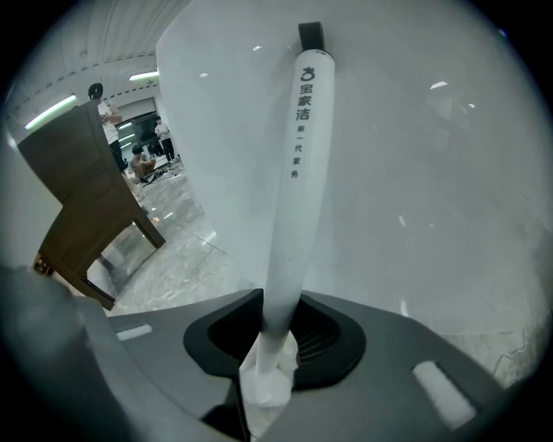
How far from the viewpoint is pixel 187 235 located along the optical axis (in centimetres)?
57.9

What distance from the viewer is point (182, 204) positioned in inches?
33.63

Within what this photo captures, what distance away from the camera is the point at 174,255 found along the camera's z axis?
48.1 centimetres

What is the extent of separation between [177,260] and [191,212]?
0.38 metres

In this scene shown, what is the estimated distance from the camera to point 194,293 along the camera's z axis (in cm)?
35.5

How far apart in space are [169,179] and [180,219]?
1547 mm

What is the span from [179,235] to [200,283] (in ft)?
1.14

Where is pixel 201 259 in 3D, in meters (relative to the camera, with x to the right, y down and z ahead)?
(-0.297, 0.144, 0.463)

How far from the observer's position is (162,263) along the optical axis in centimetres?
45.0

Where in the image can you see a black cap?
[311,37]

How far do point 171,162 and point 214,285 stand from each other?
4.83 meters

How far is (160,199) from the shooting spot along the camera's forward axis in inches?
40.21

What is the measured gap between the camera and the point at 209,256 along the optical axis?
0.47m

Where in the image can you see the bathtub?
[415,173]

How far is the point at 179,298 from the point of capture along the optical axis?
1.113ft

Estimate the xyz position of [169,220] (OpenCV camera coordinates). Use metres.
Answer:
(-0.693, -0.017, 0.703)
